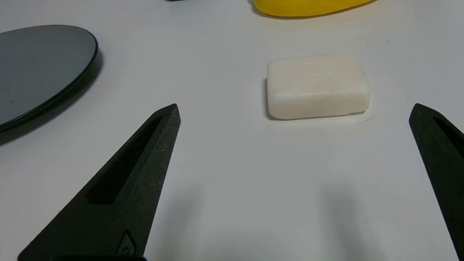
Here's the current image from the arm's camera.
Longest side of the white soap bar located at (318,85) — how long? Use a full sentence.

At its longest, the white soap bar located at (318,85) measures roughly 90 millimetres.

